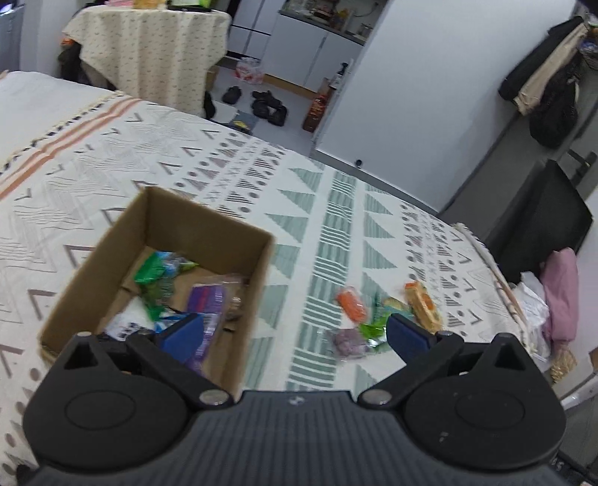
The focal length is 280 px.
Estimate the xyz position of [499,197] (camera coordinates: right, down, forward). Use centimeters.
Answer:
(103.2, -26.0, 111.5)

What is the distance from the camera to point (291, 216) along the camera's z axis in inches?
18.55

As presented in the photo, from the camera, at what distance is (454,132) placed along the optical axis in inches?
49.66

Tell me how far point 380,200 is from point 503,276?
41.7cm

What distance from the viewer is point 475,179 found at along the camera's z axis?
135.8 cm

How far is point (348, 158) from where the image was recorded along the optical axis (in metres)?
1.546

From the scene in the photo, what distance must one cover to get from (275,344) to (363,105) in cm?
137.6

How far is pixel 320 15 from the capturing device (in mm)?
1903

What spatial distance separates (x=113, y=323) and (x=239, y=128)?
151.9 centimetres

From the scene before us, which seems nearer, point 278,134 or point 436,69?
point 436,69

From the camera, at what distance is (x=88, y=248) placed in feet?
0.919

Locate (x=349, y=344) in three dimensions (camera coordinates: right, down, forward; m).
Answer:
(0.064, 0.113, 0.312)

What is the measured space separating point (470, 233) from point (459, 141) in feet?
3.029

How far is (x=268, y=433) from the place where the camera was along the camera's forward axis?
48mm

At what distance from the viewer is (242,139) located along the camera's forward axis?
58.6 cm

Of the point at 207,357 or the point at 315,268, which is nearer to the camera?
the point at 207,357

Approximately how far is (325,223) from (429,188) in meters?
1.344

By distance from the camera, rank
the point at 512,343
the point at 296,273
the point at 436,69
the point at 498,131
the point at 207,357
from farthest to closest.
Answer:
the point at 498,131 → the point at 436,69 → the point at 296,273 → the point at 207,357 → the point at 512,343

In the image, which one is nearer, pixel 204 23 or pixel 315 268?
pixel 315 268

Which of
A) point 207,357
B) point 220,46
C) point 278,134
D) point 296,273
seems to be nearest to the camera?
point 207,357

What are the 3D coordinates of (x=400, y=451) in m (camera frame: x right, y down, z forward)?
(0.021, 0.040, 0.041)

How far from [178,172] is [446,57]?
1.379 metres

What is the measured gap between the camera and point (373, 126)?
4.498 feet
